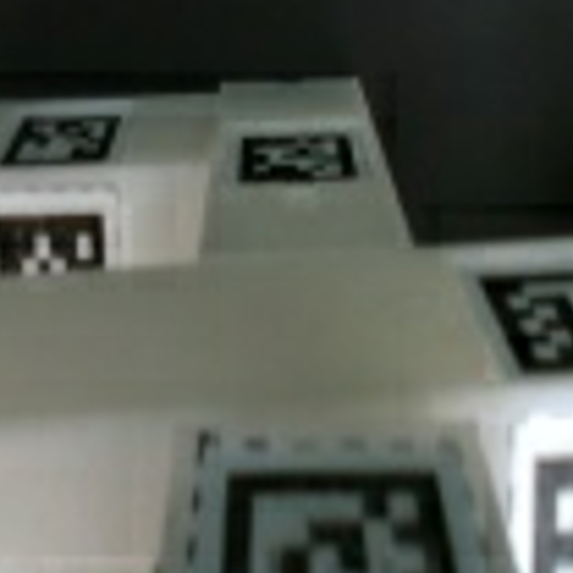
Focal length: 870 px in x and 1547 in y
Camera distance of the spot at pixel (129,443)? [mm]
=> 91 mm.
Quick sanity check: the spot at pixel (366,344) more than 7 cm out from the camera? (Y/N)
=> Y.
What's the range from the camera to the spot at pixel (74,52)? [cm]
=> 18.5 cm.
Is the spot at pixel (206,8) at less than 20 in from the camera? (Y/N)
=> Y.
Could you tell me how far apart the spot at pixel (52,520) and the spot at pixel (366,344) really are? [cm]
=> 3.6 cm.
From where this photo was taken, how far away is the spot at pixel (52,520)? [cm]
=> 9.2 cm.
